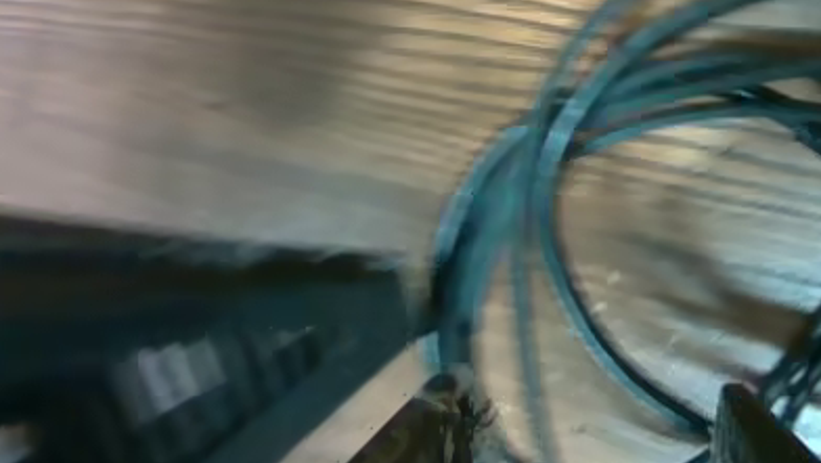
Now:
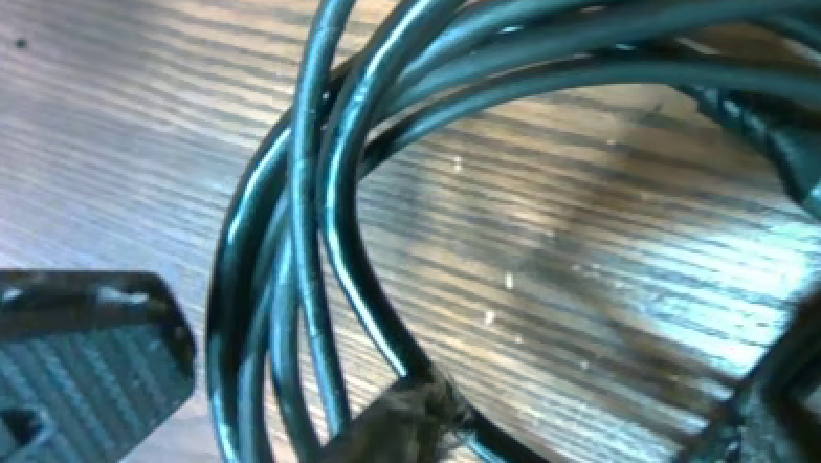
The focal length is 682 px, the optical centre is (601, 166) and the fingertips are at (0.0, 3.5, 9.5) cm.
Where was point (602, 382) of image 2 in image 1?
[695, 338]
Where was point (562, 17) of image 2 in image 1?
[697, 75]
